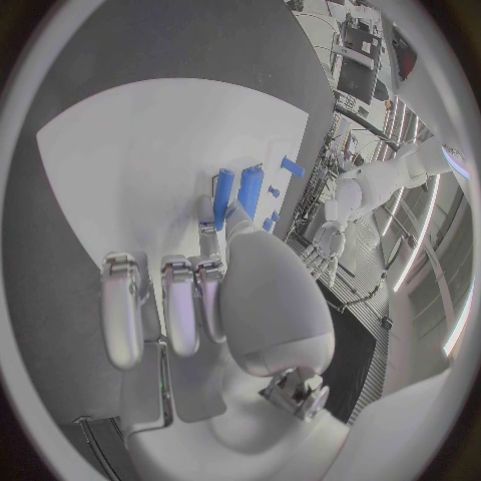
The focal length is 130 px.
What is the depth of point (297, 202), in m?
0.600
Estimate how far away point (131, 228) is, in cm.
8.8
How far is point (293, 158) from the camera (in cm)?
27.2
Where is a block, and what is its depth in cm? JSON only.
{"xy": [252, 189], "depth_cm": 14.7}
